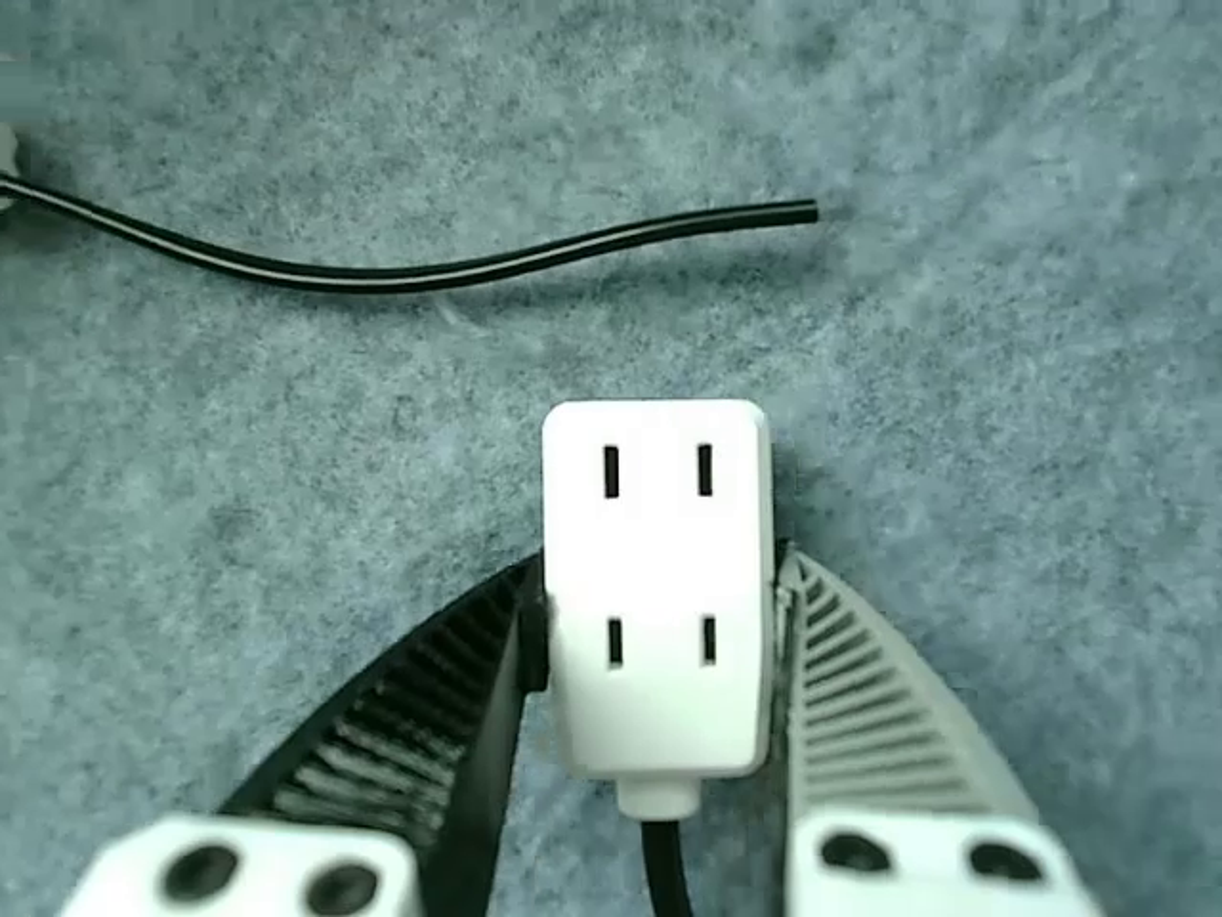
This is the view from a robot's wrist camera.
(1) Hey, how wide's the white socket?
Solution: Around 1.2 inches across.
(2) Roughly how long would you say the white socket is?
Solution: around 2.3 inches
